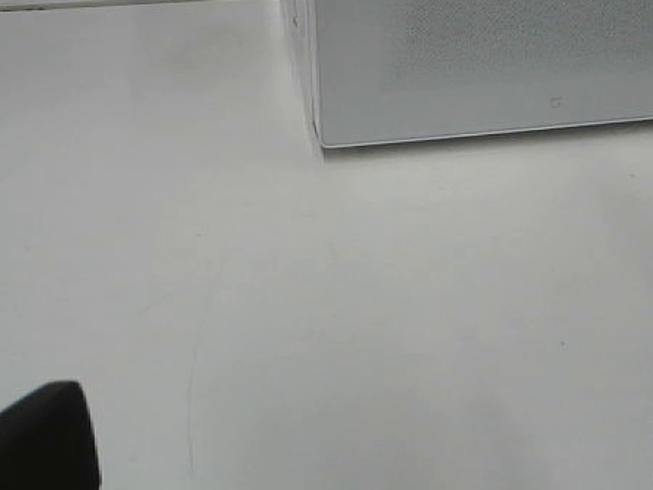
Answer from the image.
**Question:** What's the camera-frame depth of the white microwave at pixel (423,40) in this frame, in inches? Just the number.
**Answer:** 17.0

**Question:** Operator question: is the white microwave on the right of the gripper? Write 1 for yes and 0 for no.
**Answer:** 1

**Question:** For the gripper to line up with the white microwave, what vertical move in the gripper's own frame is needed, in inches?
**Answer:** up: 1.7

